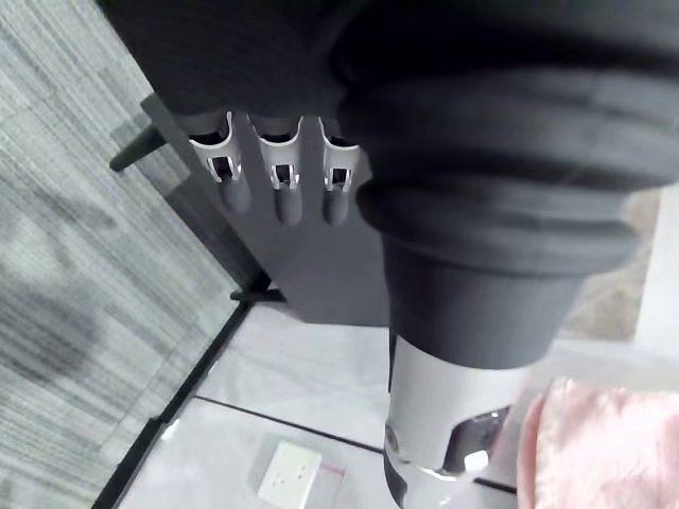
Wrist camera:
how far between the spot at (x=569, y=253) and the spot at (x=111, y=41)
(in cm) Tell me briefly.
=> Best guess: 84.3 cm.
What depth would a depth sensor at the camera report for the spot at (x=153, y=154) (cm)? Tell me briefly.
=> 66.6 cm.
What is the depth value of the spot at (x=267, y=99) (cm)? Answer in a sentence.
=> I'd say 7.2 cm.
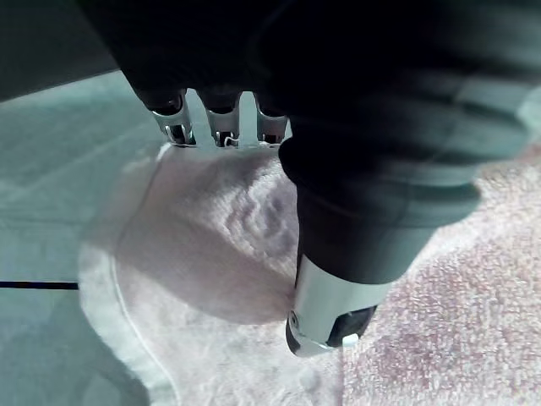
how far between the spot at (x=472, y=191) and the spot at (x=275, y=122)
(in cm) Tell me briefly.
=> Best guess: 9.2 cm.
What depth would a depth sensor at the camera report for the spot at (x=363, y=303) (cm)? Tell me briefly.
=> 8.2 cm.
What is the depth value of the spot at (x=156, y=80) (cm)? Answer in a sentence.
=> I'd say 8.5 cm.
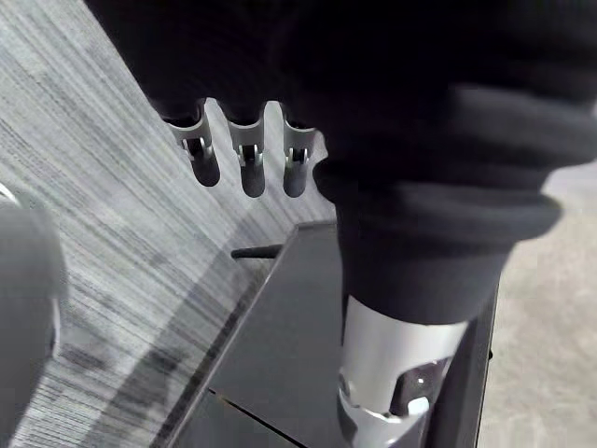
how far between the spot at (x=95, y=389) and the spot at (x=311, y=205)
(in cm) Tell me briefly.
=> Best guess: 77.0 cm.
What depth would a depth sensor at the camera report for the spot at (x=343, y=182) (cm)? Tell me briefly.
=> 6.2 cm.
What is the depth value of the spot at (x=125, y=158) (cm)? Answer in a sentence.
=> I'd say 60.5 cm.
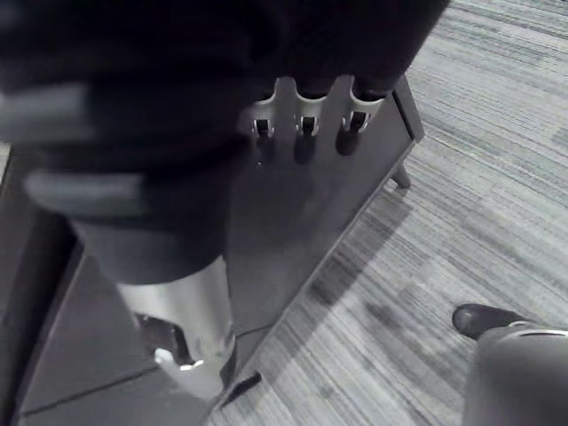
how far between the spot at (x=311, y=57) and the spot at (x=412, y=54)
(in cm) Tell me briefly.
=> Best guess: 3.9 cm.
What depth would a depth sensor at the camera report for the spot at (x=203, y=377) (cm)? Tell me briefly.
=> 10.0 cm.
What is the depth value of the spot at (x=369, y=385) (cm)? Answer in a sentence.
=> I'd say 62.2 cm.
